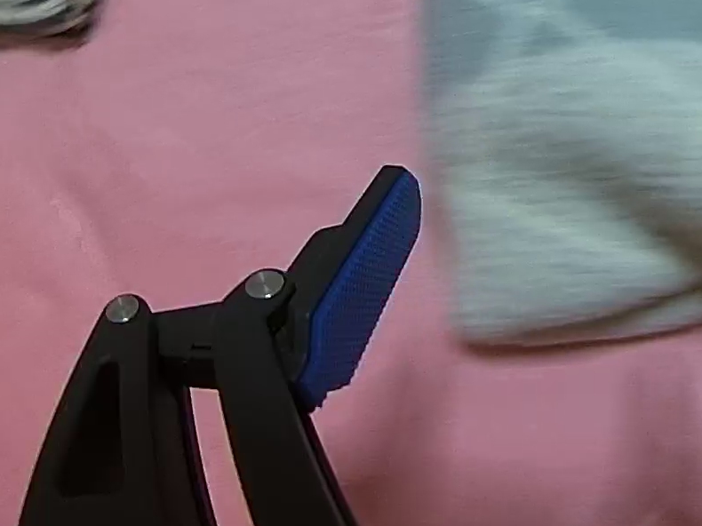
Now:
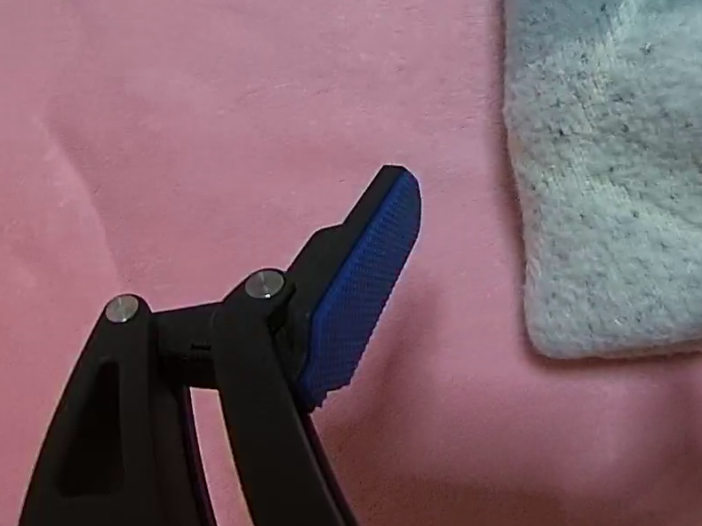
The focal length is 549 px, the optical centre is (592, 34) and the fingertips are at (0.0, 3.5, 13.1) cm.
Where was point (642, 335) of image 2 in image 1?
[538, 314]
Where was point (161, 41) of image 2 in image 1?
[146, 100]
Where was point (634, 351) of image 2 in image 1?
[537, 332]
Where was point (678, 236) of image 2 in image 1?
[559, 231]
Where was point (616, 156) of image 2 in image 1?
[506, 170]
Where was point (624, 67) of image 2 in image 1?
[501, 102]
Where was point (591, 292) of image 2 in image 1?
[494, 286]
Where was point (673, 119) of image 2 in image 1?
[542, 140]
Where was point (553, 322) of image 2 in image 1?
[466, 312]
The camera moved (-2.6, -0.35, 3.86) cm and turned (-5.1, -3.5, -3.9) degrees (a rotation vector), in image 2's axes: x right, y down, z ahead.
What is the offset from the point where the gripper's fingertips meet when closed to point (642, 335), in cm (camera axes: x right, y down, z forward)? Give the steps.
Same point in image 1: (538, 314)
Lens distortion: too large to triangulate
Depth by eye: about 13.6 cm
Right of the camera: about 1.4 cm
Down from the camera: about 8.4 cm
From the fingertips = (right, down, depth) - fingertips = (1.4, 8.4, 13.6) - (0.0, 3.5, 13.1) = (1.4, 4.9, 0.5) cm
Would the fingertips close on that exact spot? no
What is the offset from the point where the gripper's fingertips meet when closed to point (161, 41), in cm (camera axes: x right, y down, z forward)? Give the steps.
Same point in image 1: (146, 100)
Lens distortion: too large to triangulate
Depth by eye: about 18.8 cm
Right of the camera: about -19.2 cm
Down from the camera: about 0.3 cm
From the fingertips = (right, down, depth) - fingertips = (-19.2, 0.3, 18.8) - (0.0, 3.5, 13.1) = (-19.2, -3.2, 5.7) cm
Would the fingertips close on that exact spot? no
